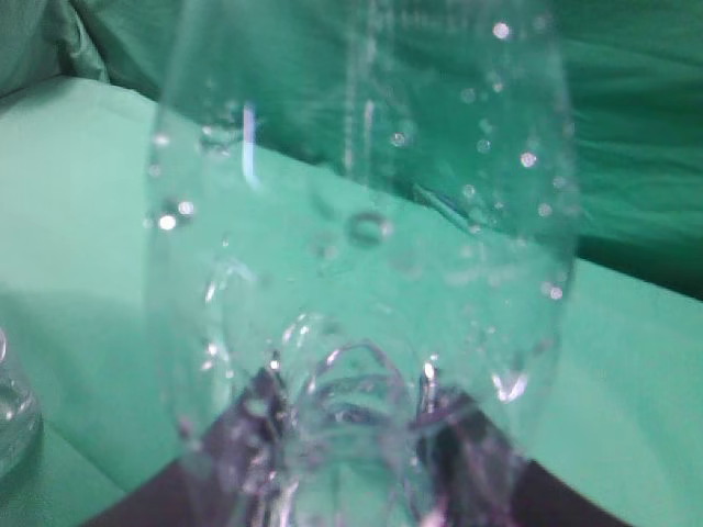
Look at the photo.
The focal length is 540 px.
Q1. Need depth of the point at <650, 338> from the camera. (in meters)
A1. 0.414

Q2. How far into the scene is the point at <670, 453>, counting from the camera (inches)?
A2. 13.4

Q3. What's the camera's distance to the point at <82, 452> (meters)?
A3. 0.361

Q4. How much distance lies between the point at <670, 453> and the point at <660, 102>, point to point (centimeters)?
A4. 23.1

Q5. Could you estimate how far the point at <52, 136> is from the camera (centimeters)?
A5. 68.7

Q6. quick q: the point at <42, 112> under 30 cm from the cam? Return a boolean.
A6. False

